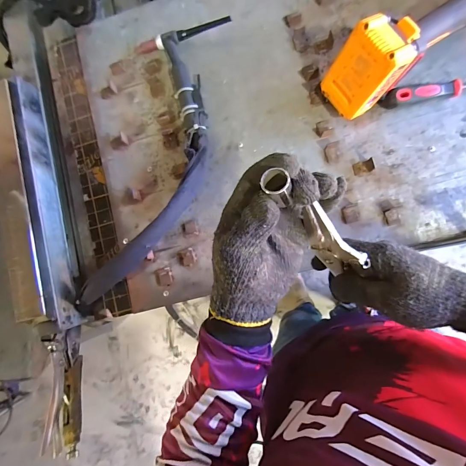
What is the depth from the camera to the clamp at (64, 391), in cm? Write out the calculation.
Edges: (70, 328), (68, 459)
Real size across the view ≈ 20.6 cm
Size in the image = √((70 − 68)² + (459 − 328)²) = 131 px
Focal length ≈ 300 px
Depth = focal length × real size ÷ size in the image = 300 × 20.6 ÷ 131 = 47.2 cm
